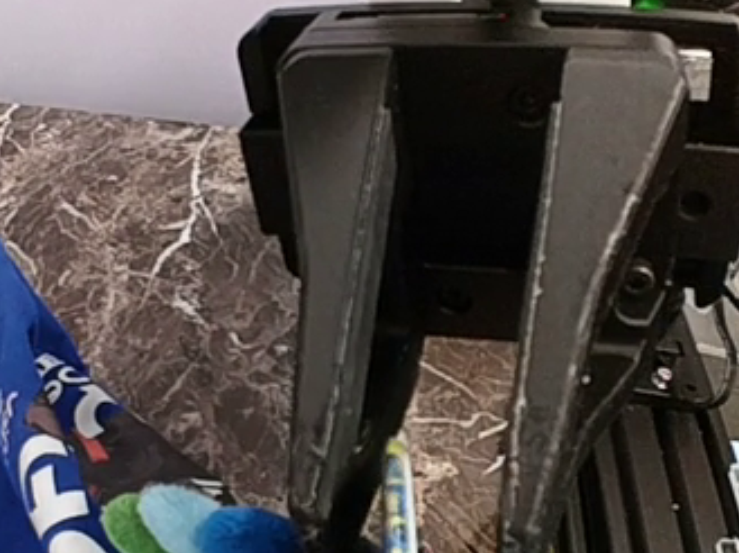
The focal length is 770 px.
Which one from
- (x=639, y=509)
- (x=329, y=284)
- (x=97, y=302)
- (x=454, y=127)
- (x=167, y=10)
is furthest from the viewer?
(x=167, y=10)

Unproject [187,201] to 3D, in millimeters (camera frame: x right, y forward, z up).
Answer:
(-122, 510, 52)

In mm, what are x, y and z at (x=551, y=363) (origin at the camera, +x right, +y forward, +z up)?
(22, 93, -10)

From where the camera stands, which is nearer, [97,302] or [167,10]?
[97,302]

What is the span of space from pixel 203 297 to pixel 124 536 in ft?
1.020

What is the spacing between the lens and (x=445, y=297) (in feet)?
0.524

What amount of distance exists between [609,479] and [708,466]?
66 millimetres

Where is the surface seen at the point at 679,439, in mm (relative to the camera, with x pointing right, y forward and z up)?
(173, 399, -88)

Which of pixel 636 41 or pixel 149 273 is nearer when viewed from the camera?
pixel 636 41

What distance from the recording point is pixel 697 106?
0.138m

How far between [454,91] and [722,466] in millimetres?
341

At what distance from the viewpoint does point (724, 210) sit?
14.7 cm

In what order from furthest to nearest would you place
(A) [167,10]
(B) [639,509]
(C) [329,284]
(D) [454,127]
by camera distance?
(A) [167,10] > (B) [639,509] > (D) [454,127] > (C) [329,284]

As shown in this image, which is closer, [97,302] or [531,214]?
[531,214]

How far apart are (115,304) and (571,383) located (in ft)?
1.198

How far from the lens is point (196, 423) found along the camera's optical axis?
0.357 m

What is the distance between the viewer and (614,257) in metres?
0.100

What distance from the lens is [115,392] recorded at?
1.194ft

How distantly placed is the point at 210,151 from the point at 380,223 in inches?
18.83

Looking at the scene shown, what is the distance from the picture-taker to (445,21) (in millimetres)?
136

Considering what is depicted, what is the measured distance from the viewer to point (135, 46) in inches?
24.65

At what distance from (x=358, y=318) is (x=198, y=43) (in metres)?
0.575

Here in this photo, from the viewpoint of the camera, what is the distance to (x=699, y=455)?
390mm
